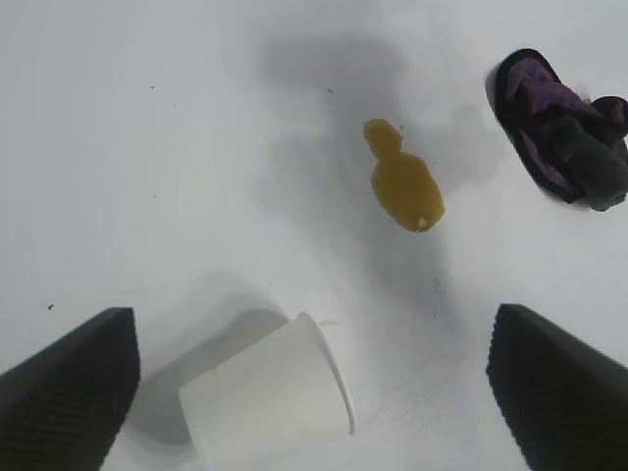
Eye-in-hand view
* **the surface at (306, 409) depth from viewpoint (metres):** 0.25
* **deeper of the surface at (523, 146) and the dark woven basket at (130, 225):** not found
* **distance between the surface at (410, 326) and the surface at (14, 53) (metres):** 0.29
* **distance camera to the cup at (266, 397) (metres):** 0.24
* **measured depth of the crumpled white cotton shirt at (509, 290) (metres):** crumpled white cotton shirt not found
